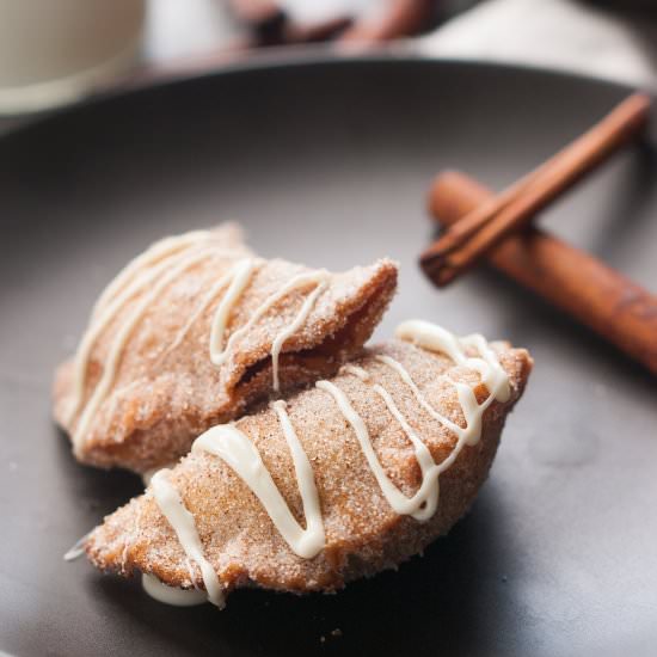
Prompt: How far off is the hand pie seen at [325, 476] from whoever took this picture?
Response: about 30.5 cm

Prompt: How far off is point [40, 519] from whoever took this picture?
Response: about 33.7 cm

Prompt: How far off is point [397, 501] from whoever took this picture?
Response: about 30.1 cm

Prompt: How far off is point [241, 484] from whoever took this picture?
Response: about 30.7 cm

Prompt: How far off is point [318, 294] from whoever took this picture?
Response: about 32.9 cm

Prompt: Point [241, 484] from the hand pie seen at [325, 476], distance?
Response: about 1.7 cm

